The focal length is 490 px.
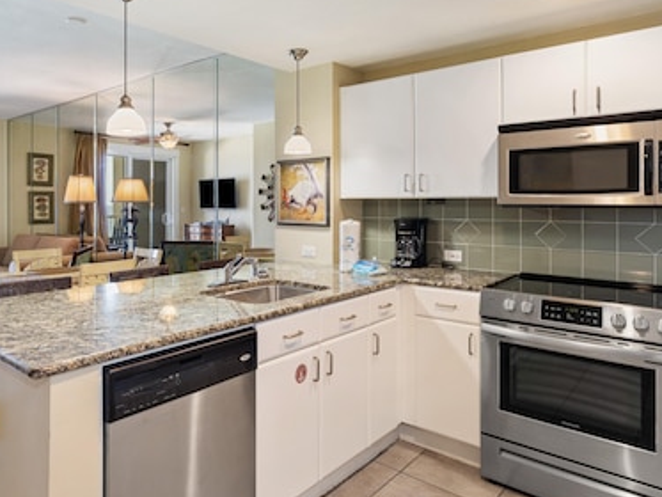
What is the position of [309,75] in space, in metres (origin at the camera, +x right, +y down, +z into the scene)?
(-0.17, -1.26, 3.49)

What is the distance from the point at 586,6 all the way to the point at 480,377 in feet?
6.41

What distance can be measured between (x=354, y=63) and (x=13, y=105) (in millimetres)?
4844

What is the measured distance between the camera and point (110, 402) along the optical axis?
139cm

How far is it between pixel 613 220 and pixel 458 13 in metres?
1.41

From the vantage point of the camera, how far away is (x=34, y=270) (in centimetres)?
375

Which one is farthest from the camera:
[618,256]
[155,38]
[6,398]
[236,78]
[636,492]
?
[236,78]

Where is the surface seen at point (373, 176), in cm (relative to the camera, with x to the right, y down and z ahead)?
(26, -49, 330)

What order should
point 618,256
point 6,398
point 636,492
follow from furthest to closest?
point 618,256 → point 636,492 → point 6,398

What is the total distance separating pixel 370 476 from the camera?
263cm

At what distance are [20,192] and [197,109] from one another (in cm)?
347

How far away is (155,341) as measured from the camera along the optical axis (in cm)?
152

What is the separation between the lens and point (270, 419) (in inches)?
79.5

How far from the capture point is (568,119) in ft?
8.63

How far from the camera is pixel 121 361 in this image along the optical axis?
1.43 m

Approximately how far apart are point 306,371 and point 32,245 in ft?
18.8

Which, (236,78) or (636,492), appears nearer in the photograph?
(636,492)

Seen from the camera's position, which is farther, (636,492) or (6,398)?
(636,492)

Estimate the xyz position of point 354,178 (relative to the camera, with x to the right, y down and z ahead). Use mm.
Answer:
(139, -488, 3384)

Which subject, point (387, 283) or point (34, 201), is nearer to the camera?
point (387, 283)

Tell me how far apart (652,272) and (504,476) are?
130 centimetres

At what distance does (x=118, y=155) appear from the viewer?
579cm

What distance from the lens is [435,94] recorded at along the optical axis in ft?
9.89
